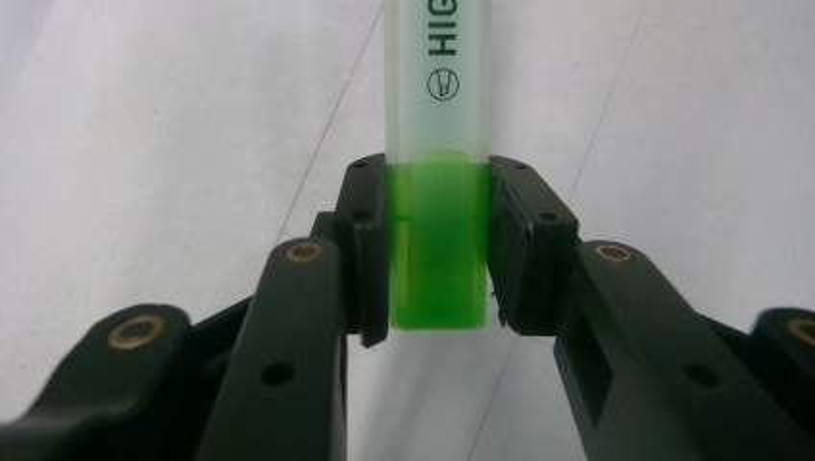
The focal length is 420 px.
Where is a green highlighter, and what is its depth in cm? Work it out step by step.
Pixel: (437, 145)
Edge pixels: (387, 164), (487, 165)
Size in pixels = sqrt((487 - 387)^2 + (165 - 164)^2) = 100 px
Physical size: about 2.2 cm
Distance from the camera = focal length * physical size / size in pixels = 420 * 2.2 / 100 = 9.2 cm
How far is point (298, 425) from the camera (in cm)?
4.6
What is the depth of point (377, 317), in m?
0.082
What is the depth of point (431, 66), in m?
0.088
